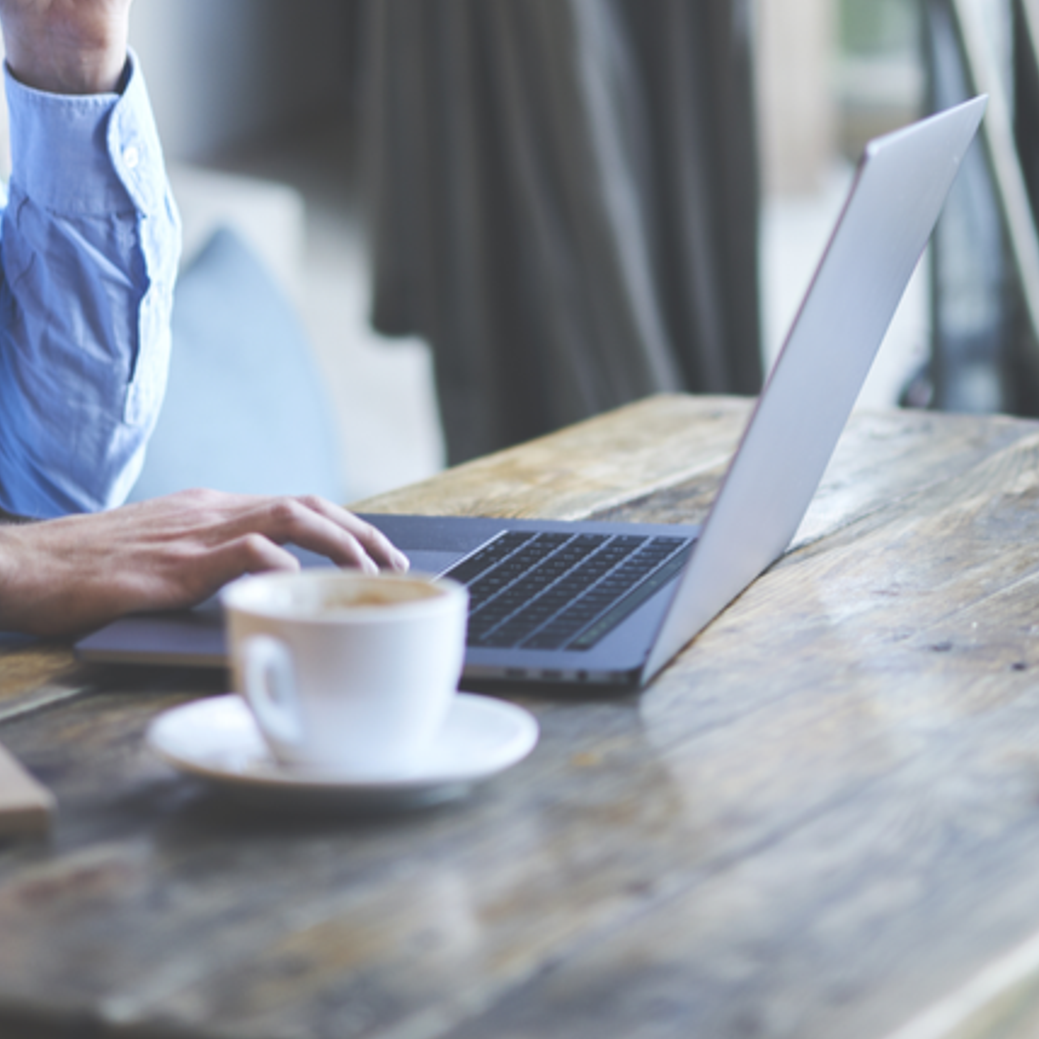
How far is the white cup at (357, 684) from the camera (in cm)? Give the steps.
Edge pixels: (230, 664), (464, 664)
Physical size ≈ 8.3 cm
Size in the image = 464 - 230 = 234 px
Focal length ≈ 2430 px
Distance = focal length * physical size / size in the image = 2430 * 8.3 / 234 = 86.2 cm
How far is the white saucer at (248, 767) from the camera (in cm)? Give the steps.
Edge pixels: (149, 744), (537, 739)
Physical size ≈ 14.2 cm
Size in the image = sqrt((537 - 149)^2 + (744 - 739)^2) = 388 px
Distance = focal length * physical size / size in the image = 2430 * 14.2 / 388 = 88.9 cm
